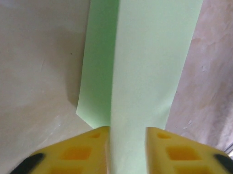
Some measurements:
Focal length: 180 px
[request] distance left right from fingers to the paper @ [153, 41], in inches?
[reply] Close to 0.6 inches right.
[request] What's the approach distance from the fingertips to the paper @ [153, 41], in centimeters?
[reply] That'd be 4.8 centimeters.
